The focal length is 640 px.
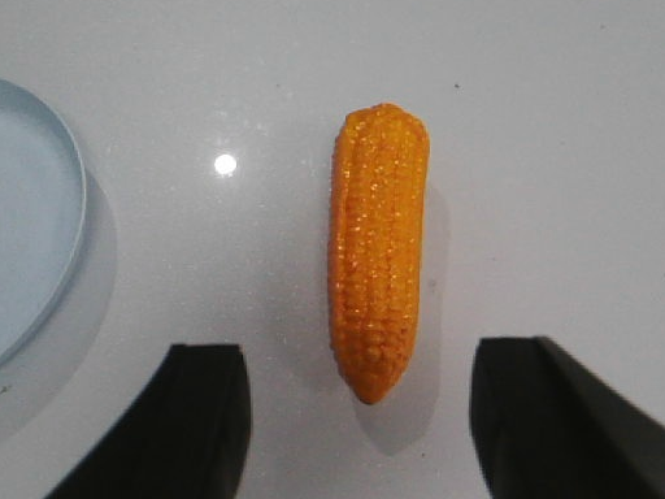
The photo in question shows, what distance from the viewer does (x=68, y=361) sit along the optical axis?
0.29m

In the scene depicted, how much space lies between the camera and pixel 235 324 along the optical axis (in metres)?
0.30

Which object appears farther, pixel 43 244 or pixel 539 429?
pixel 43 244

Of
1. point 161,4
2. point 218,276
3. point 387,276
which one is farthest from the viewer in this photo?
point 161,4

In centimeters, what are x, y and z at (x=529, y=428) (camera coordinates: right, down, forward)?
(2.8, 2.5, 9.2)

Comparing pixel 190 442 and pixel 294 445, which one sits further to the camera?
pixel 294 445

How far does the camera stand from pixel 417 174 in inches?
11.12

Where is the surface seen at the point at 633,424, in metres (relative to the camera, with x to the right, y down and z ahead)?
(0.039, 0.023, 0.084)

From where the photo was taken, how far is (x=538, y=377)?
101mm

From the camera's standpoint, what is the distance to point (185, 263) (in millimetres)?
312

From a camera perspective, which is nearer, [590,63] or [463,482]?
[463,482]

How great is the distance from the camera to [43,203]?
0.33 metres

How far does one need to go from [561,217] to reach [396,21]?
149 mm

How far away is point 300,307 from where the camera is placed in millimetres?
300

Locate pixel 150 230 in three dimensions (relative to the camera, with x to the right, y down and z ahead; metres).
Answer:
(-0.090, -0.010, 0.320)

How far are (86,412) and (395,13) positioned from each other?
0.874 feet

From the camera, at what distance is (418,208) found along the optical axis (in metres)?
0.28

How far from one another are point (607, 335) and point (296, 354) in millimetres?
139

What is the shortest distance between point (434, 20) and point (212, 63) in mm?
130

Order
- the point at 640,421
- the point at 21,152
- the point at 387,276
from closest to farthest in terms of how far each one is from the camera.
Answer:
the point at 640,421
the point at 387,276
the point at 21,152

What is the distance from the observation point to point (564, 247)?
0.30 m

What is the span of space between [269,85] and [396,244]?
139 millimetres

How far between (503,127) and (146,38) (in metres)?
0.21
